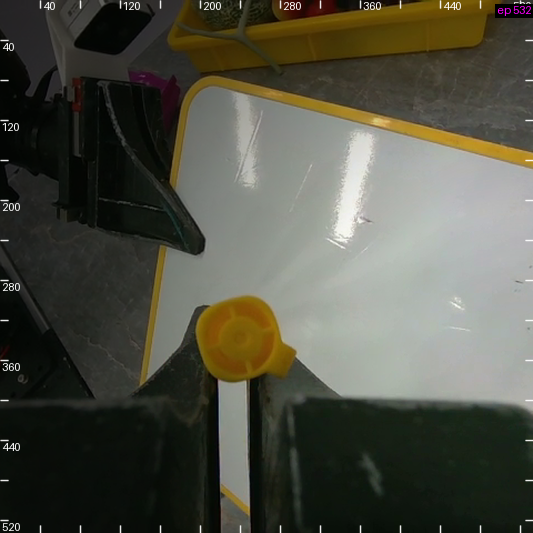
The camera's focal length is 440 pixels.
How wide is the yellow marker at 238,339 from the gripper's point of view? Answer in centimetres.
1.7 centimetres.

